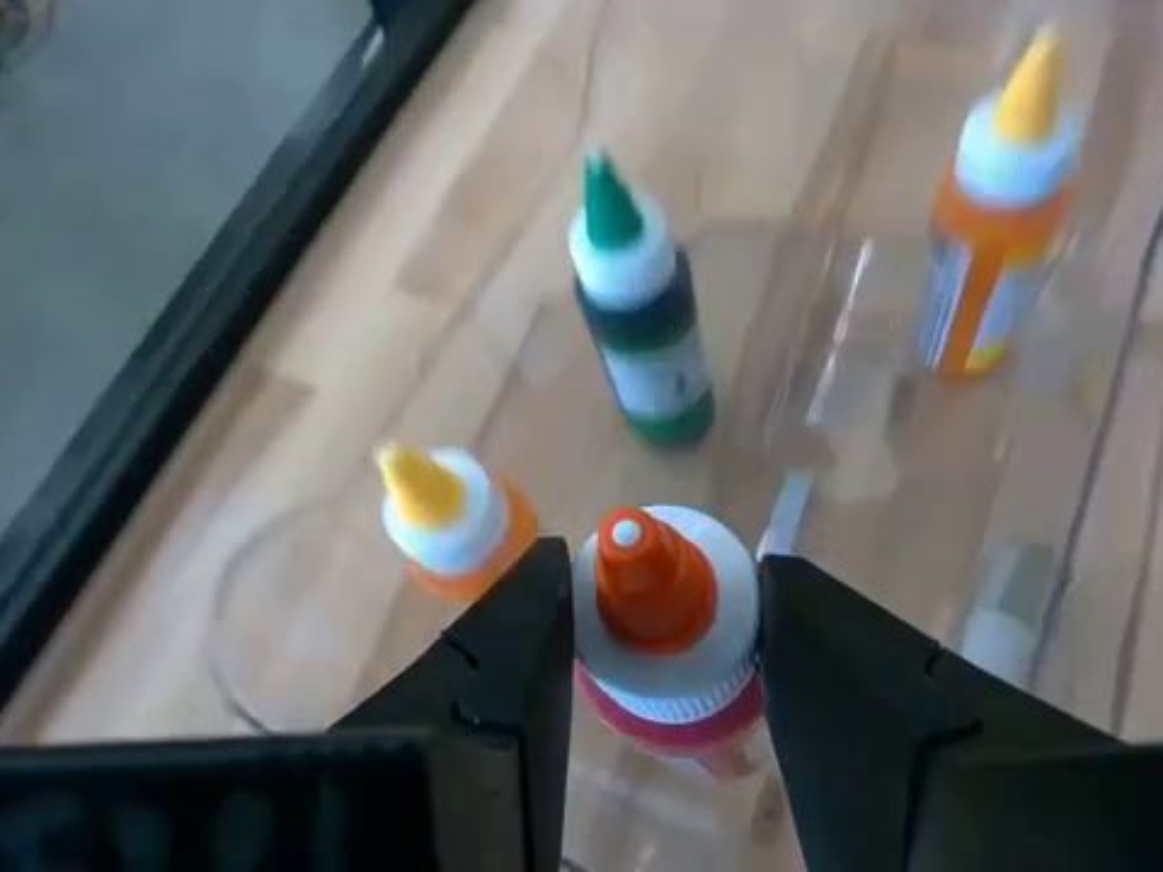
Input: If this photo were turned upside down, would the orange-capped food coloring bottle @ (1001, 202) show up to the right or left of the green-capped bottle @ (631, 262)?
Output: left
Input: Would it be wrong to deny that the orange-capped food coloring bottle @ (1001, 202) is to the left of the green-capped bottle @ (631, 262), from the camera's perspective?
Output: no
